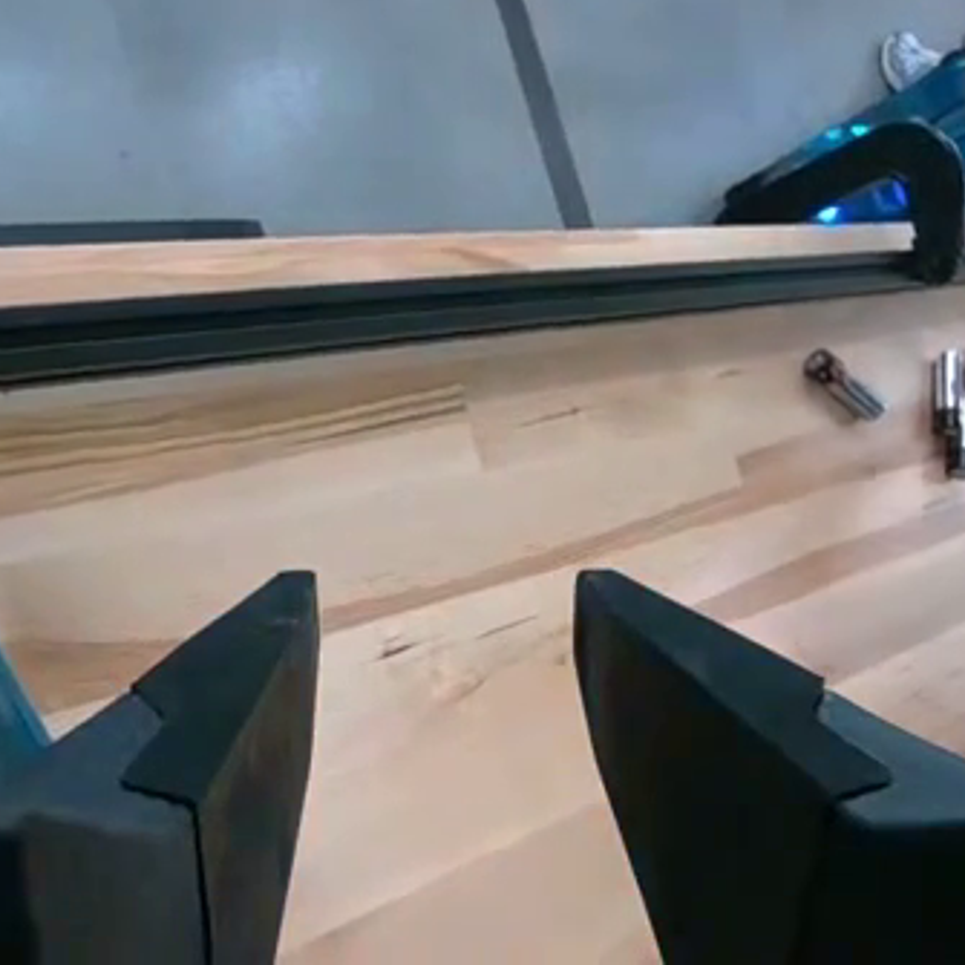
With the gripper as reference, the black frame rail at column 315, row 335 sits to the left.
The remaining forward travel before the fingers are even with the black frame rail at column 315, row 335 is 8.8 in.
